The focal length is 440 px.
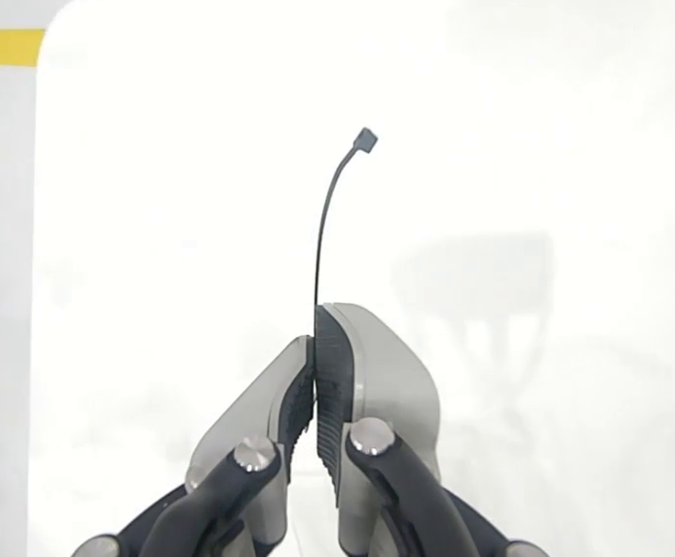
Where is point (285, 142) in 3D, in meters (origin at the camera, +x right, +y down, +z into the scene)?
(-0.030, -0.073, 0.251)

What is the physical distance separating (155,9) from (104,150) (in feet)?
0.307

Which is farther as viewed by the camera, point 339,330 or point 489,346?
point 489,346

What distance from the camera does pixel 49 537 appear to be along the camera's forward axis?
343mm

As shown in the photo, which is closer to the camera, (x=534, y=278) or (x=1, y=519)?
(x=534, y=278)

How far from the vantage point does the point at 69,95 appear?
0.319 meters

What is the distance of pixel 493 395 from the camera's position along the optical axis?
0.206 meters

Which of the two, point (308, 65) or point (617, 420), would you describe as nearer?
point (617, 420)

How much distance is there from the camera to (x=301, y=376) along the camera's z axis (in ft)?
0.336

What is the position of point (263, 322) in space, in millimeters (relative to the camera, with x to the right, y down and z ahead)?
(-45, 28, 257)

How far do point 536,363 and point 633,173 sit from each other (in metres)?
0.085

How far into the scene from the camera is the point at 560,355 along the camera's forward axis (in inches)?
7.71

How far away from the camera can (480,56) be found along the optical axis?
0.212m

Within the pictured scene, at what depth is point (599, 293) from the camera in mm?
191

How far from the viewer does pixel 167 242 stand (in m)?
0.286

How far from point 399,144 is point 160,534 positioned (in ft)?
0.664

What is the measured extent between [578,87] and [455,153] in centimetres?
5.2
